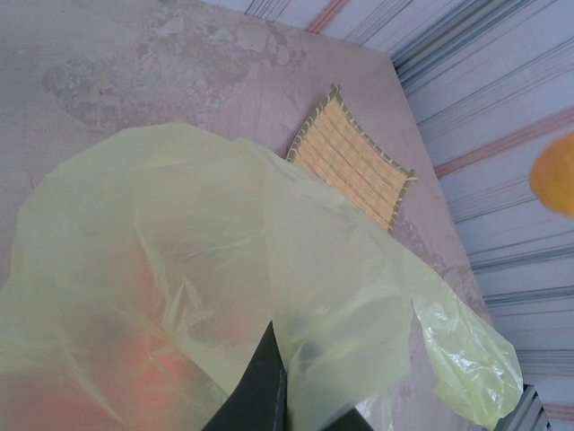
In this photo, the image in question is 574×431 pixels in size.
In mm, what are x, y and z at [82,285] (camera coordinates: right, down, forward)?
(-157, 57, 272)

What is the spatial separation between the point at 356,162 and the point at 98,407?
449 mm

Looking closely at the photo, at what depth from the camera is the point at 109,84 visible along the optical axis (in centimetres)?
35.0

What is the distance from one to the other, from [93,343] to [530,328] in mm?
773

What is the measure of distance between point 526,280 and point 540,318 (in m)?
0.075

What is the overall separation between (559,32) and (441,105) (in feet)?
0.712

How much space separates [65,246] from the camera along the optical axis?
0.273 metres

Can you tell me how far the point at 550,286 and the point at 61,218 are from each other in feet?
2.586

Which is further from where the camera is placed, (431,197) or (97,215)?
(431,197)

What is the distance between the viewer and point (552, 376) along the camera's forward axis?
671 millimetres

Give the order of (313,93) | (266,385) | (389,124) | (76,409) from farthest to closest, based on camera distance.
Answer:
(389,124) → (313,93) → (76,409) → (266,385)

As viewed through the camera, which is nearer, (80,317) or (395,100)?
(80,317)

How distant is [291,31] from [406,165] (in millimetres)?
313

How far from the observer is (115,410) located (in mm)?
256

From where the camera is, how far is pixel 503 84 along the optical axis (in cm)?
65.7

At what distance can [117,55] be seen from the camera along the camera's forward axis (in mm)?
364

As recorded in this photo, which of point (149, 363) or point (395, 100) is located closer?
point (149, 363)

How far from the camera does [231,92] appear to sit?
446 millimetres

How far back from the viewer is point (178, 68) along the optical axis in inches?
16.00

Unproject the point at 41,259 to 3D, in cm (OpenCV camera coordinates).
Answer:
(-18.5, 3.5, 26.4)

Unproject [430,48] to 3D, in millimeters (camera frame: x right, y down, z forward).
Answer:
(312, -349, 732)

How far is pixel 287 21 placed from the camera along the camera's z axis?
1.819ft

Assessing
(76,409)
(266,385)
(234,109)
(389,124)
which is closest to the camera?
(266,385)
